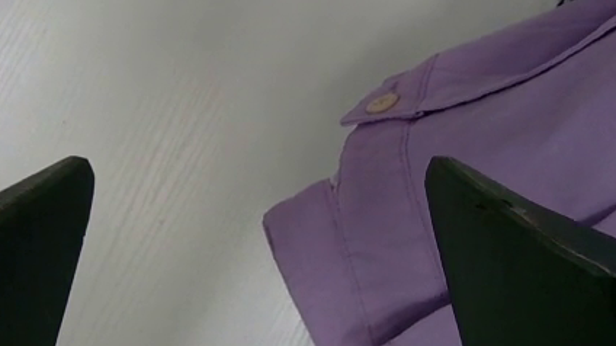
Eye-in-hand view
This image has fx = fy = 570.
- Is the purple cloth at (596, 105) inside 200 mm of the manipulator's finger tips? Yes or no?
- Yes.
